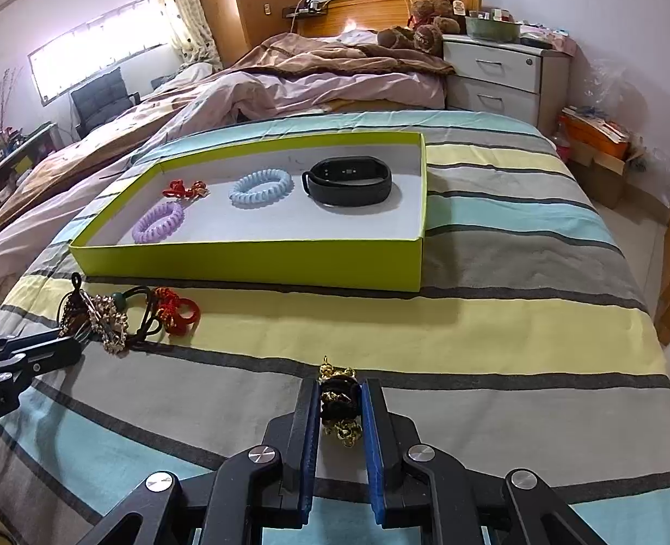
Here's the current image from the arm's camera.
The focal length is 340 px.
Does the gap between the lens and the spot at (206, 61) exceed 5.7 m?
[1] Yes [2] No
[2] No
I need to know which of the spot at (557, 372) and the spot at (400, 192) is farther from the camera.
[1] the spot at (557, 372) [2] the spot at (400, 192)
[2] the spot at (400, 192)
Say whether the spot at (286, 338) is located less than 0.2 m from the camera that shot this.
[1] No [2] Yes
[2] Yes
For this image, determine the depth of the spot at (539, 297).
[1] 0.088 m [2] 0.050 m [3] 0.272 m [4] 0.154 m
[4] 0.154 m
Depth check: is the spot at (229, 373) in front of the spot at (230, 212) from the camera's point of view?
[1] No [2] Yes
[2] Yes
